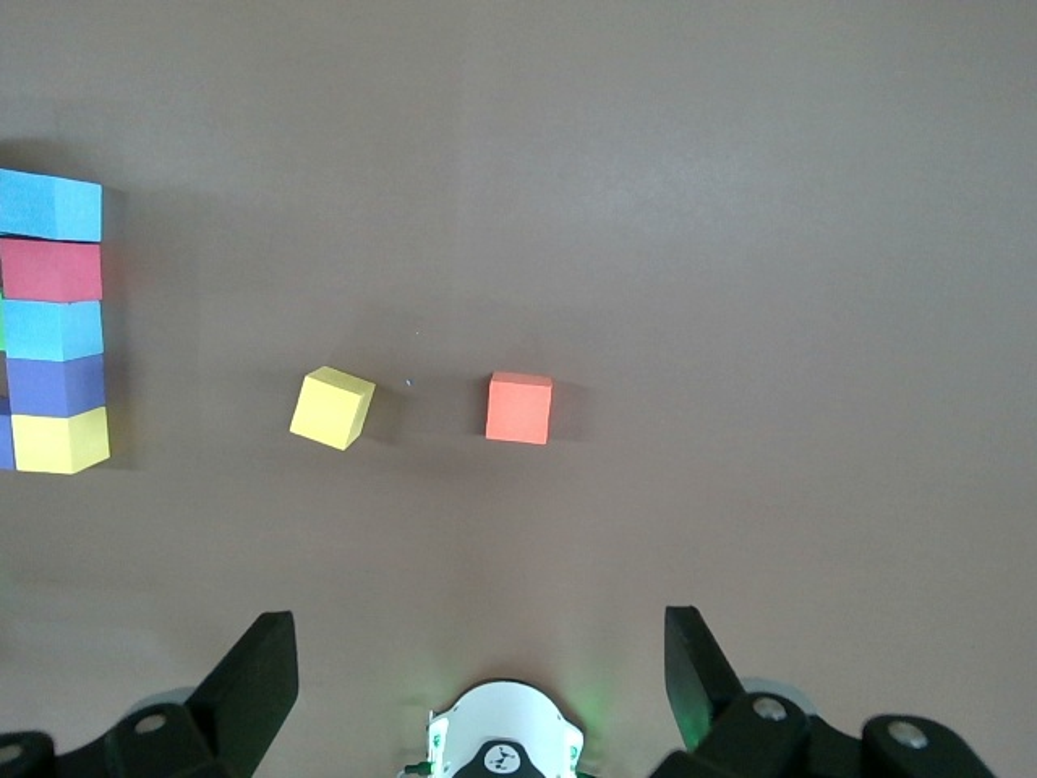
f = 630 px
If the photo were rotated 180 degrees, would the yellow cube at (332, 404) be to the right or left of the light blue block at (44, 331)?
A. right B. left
B
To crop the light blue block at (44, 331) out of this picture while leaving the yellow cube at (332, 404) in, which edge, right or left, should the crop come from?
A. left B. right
A
